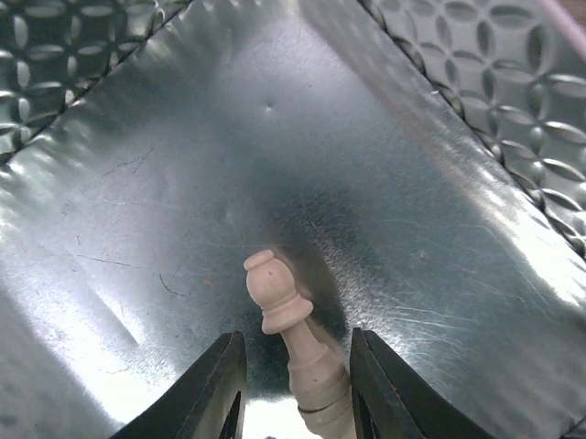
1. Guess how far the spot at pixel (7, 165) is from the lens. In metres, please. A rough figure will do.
0.11 m
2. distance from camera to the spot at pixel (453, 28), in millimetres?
82 mm
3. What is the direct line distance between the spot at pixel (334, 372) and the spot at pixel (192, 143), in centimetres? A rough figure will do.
8 cm
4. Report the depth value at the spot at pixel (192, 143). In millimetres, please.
109 mm
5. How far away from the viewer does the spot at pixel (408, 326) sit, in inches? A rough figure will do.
4 in
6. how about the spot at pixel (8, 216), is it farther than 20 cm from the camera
no
